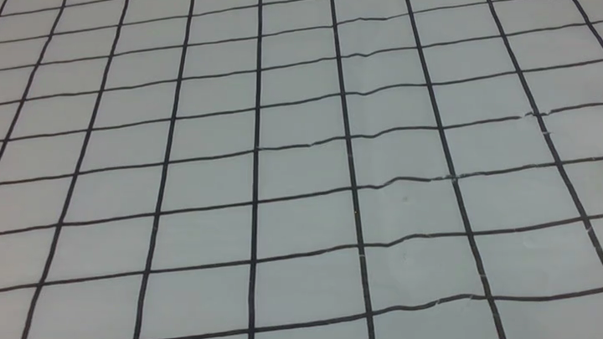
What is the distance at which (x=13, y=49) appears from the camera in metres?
0.474

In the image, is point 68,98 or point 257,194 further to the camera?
point 68,98

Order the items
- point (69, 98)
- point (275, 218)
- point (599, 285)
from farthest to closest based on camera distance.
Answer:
point (69, 98)
point (275, 218)
point (599, 285)

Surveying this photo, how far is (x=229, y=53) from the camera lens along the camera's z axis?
1.437 feet

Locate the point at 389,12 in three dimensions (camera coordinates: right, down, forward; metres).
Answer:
(0.052, -0.092, 0.451)

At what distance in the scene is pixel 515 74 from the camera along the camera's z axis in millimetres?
382

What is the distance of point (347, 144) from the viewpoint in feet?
1.176

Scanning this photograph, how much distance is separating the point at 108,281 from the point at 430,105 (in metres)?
0.174

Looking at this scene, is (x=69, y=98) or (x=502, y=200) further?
(x=69, y=98)

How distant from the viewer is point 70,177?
1.208 feet

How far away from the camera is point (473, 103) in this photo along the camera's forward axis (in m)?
0.370

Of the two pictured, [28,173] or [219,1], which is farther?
[219,1]

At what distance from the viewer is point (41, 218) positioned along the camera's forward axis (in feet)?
1.140

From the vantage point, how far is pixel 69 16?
500 millimetres

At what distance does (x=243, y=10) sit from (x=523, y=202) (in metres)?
0.237

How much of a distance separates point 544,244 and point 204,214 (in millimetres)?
144

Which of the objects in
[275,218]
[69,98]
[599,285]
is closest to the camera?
[599,285]

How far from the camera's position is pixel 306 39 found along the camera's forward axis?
0.440 m

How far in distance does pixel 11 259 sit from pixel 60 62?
0.165 meters

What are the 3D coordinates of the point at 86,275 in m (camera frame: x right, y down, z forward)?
(-0.090, 0.044, 0.314)

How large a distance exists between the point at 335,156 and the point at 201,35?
0.150m

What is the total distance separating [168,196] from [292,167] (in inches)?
2.30

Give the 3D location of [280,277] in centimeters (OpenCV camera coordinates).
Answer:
(-0.9, 4.3, 29.8)
